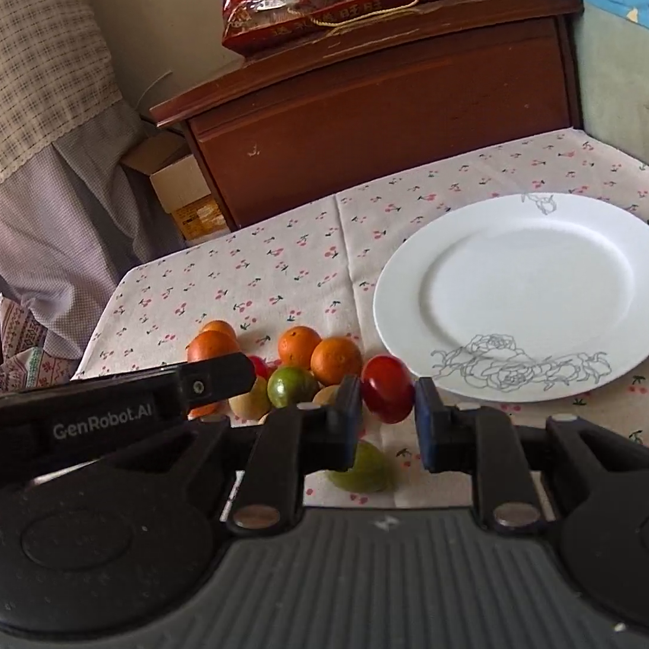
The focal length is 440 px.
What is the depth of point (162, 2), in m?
0.663
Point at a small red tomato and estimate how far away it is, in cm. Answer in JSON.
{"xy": [386, 380], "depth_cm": 13.8}
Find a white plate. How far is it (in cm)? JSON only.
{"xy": [518, 297], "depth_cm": 27.8}
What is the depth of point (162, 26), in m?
0.693
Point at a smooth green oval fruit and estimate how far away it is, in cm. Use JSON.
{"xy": [369, 474], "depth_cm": 19.4}
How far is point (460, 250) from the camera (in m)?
0.333
